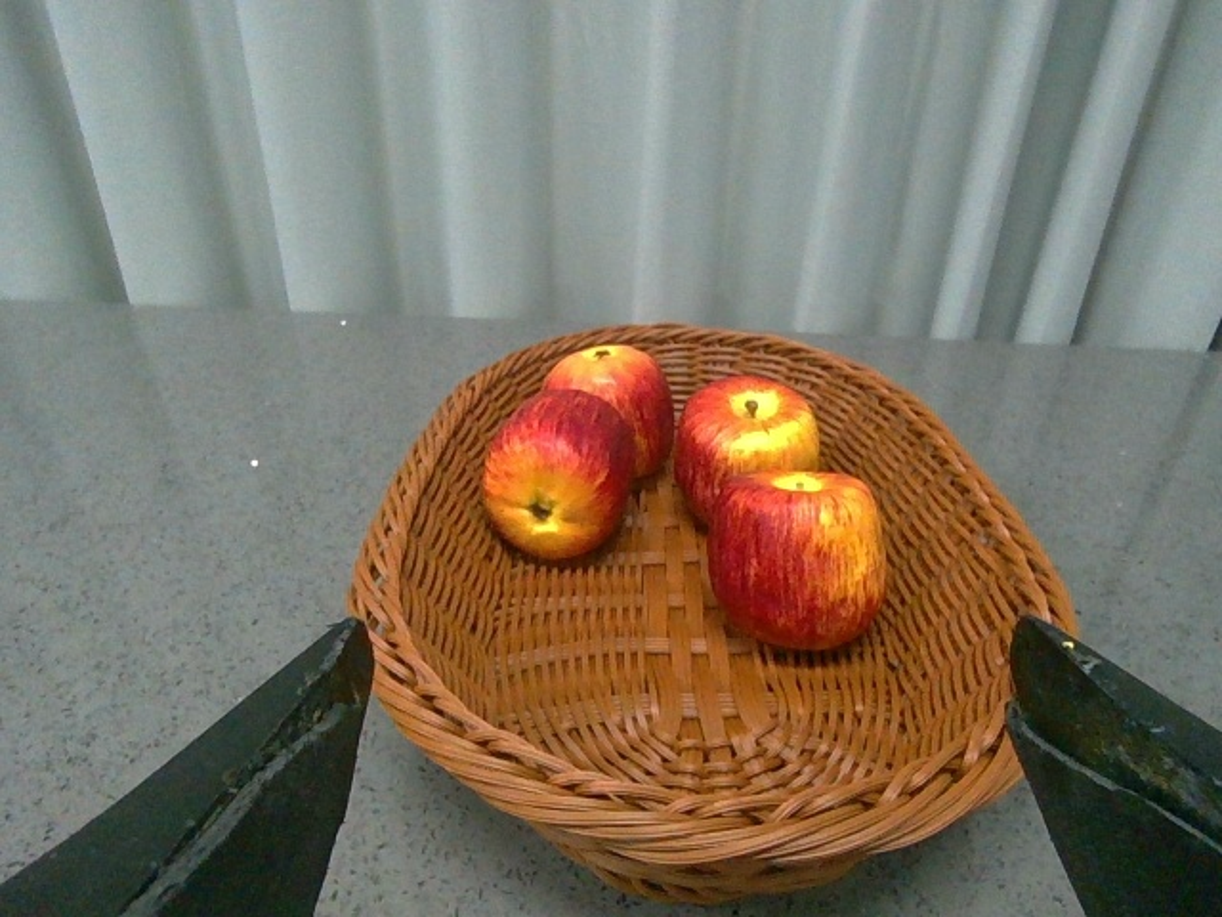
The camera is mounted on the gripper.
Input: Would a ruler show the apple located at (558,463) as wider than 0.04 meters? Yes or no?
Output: Yes
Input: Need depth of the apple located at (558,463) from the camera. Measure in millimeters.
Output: 312 millimeters
